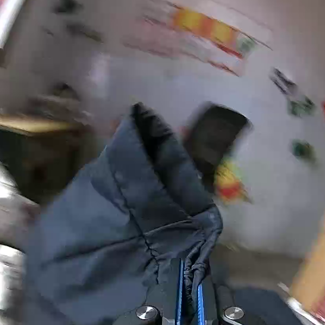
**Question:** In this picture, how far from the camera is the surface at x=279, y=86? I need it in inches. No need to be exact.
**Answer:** 72

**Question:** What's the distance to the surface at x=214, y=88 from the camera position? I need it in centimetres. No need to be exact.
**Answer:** 180

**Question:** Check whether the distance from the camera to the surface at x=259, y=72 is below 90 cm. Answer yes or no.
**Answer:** No.

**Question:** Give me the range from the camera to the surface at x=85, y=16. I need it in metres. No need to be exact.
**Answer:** 1.54

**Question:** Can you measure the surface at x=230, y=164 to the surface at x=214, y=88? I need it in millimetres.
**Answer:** 635

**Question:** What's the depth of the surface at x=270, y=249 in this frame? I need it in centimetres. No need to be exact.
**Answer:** 210

